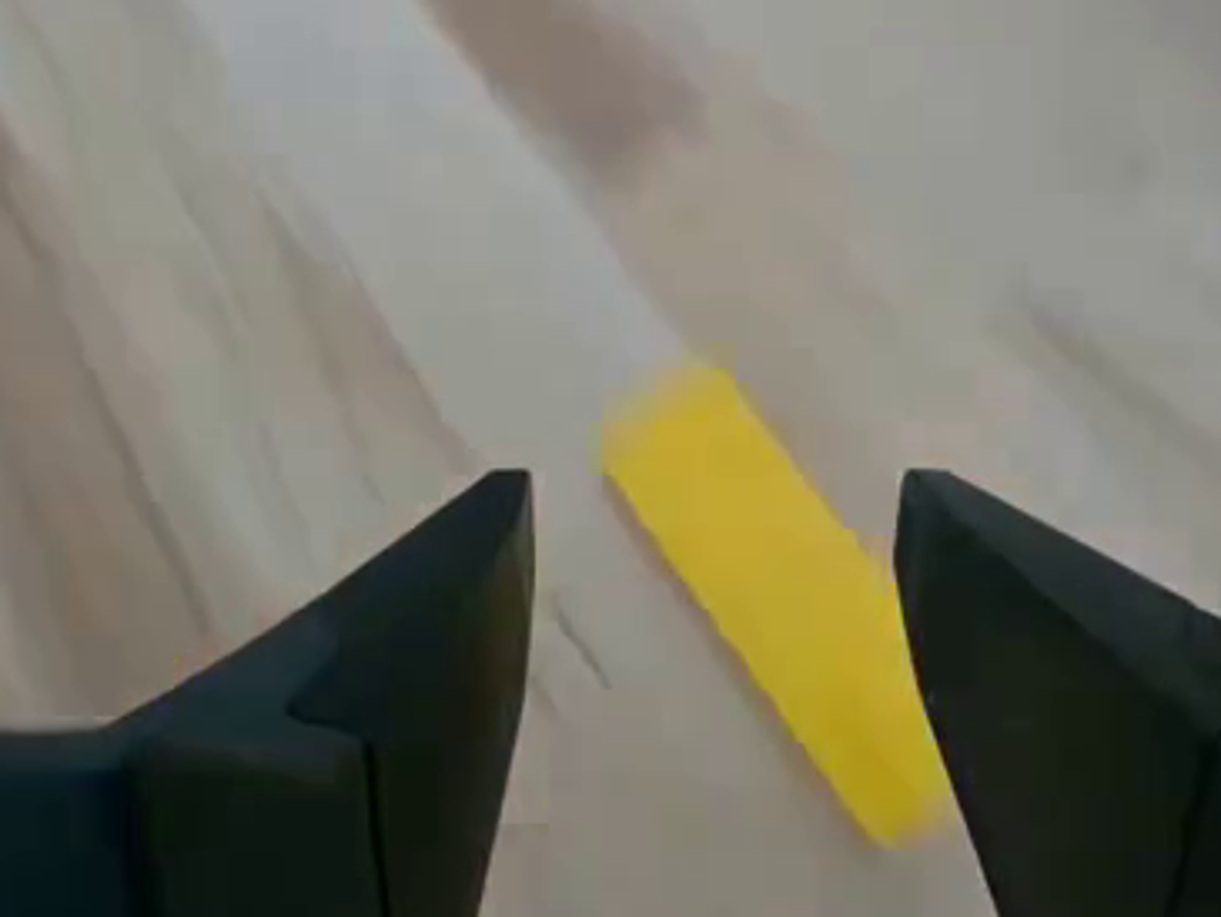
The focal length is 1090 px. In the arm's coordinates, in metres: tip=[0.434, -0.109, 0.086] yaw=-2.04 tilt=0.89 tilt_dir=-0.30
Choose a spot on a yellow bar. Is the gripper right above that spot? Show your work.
Yellow bar: pixel (774, 594)
Going straight down, the gripper lands at: (780, 694)
Gap right in the image ≈ 0.000 m
Gap up in the image ≈ 0.017 m
Image right, in the arm's axes = (cos(yaw), sin(yaw)) = (cos(-2.04), sin(-2.04)) = (-0.452, -0.892)
Image up, in the arm's axes = (-sin(yaw), cos(yaw)) = (0.892, -0.452)
Move = gap right × image right + gap up × image up = 0.000 × (-0.452, -0.892) + 0.017 × (0.892, -0.452) = (0.015, -0.008) m
New position = tip + move = (0.434, -0.109) + (0.015, -0.008) = (0.449, -0.117) m
Distance to move = √(0.015² + (-0.008)²) = 0.017 m
Lined up (within 0.02 m)? 0.017 < 0.02, so yes
